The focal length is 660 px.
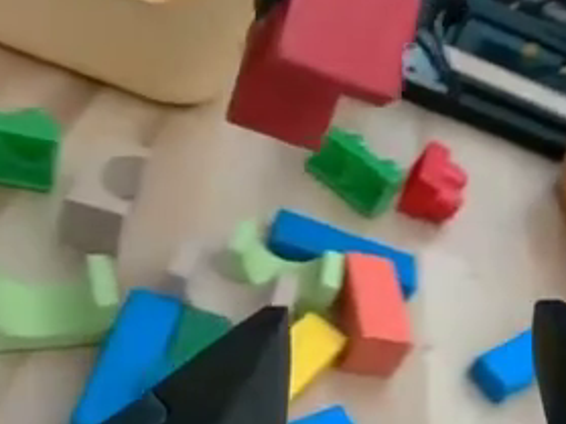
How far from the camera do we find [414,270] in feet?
1.28

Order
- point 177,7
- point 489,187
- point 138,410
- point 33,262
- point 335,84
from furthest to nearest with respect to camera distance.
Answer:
point 489,187
point 177,7
point 33,262
point 335,84
point 138,410

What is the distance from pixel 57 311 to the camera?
0.955 ft

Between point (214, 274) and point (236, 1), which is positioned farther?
point (236, 1)

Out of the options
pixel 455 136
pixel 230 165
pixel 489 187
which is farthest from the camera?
pixel 455 136

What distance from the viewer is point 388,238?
1.423ft

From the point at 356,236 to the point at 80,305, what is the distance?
16.9cm

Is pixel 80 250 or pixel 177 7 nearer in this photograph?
pixel 80 250

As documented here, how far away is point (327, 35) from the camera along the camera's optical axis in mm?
150

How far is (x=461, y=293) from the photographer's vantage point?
0.41 meters

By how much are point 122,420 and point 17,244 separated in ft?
0.93

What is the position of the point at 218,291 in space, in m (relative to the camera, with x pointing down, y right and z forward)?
(0.040, -0.032, 0.337)

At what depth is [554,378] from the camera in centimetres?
9.1

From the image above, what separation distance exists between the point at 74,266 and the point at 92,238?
1.7cm

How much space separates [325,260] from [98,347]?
0.390 ft

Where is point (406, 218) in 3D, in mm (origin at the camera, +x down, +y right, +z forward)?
(4, 88, 458)

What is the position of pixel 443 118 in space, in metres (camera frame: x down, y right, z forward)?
(-0.087, 0.150, 0.603)

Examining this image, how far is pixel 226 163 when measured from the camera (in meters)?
0.44

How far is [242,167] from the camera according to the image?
439mm

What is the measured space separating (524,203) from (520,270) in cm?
9.3

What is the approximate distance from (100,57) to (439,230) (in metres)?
0.26

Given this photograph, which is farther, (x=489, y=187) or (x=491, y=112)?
(x=491, y=112)

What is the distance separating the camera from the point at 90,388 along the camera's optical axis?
266 millimetres
